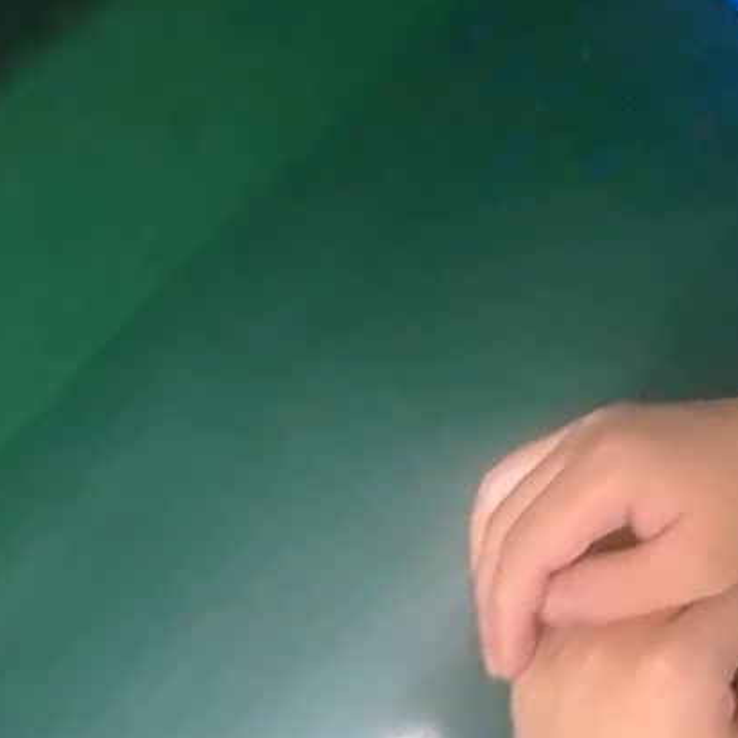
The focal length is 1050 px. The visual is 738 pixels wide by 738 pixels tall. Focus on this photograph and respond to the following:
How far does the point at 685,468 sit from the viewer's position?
12.62 inches

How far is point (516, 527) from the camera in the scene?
33.1 cm

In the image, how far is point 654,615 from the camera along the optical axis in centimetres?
31.6

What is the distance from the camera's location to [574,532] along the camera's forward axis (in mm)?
324

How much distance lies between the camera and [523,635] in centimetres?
32.6

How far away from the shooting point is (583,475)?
0.32 metres

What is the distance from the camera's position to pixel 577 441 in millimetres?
332
